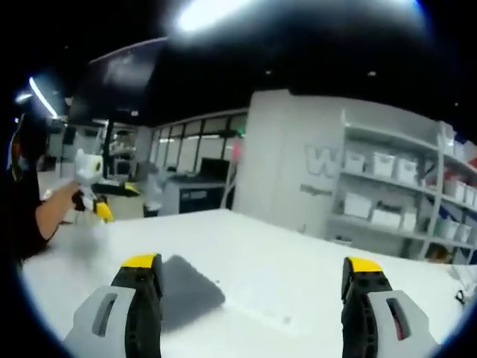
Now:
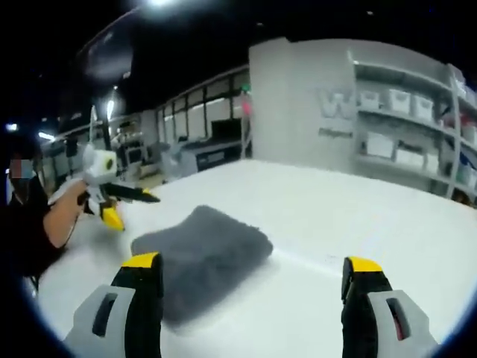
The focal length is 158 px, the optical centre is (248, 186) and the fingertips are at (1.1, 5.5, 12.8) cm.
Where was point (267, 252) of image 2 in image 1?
[221, 300]
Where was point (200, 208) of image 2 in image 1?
[174, 257]
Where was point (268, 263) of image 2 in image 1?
[222, 308]
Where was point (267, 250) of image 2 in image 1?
[221, 299]
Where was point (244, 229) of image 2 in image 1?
[205, 281]
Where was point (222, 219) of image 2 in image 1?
[189, 269]
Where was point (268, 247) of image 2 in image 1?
[222, 297]
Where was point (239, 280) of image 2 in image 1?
[198, 316]
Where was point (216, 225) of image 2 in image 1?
[184, 272]
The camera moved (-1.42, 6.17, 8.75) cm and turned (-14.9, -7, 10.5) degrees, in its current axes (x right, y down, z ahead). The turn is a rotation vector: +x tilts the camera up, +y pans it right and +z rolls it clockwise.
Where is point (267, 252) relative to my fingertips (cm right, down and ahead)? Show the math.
Same point in image 1: (221, 300)
Lens distortion: too large to triangulate
Depth ≈ 21.6 cm
Right of the camera ≈ 2.8 cm
Down from the camera ≈ 9.7 cm
Offset = (right, down, depth) - fingertips = (2.8, 9.7, 21.6) - (1.1, 5.5, 12.8) = (1.7, 4.2, 8.8) cm
Would the fingertips close on that exact spot? no
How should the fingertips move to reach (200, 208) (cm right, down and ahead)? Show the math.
Same point in image 1: (174, 257)
Lens distortion: too large to triangulate
Depth ≈ 29.5 cm
Right of the camera ≈ -9.3 cm
Down from the camera ≈ 4.3 cm
Offset = (right, down, depth) - fingertips = (-9.3, 4.3, 29.5) - (1.1, 5.5, 12.8) = (-10.4, -1.2, 16.7) cm
Would the fingertips close on that exact spot? no
